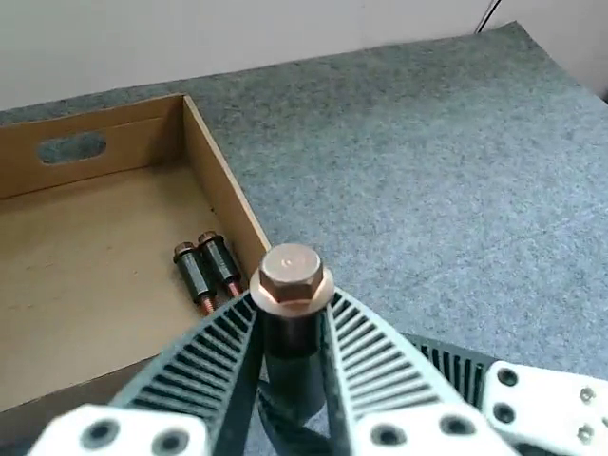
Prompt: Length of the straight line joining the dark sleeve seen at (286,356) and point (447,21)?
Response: around 59.0 centimeters

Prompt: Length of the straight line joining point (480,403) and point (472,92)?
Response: around 49.8 centimeters

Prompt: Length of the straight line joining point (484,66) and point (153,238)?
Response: around 48.6 centimeters

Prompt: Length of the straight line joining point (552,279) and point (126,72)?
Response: around 43.6 centimeters

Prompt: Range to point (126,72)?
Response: around 41.6 centimeters

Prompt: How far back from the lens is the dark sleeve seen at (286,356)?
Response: around 11.5 centimeters

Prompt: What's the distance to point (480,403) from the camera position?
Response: around 11.4 centimeters

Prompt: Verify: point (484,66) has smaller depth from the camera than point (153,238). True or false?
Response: false

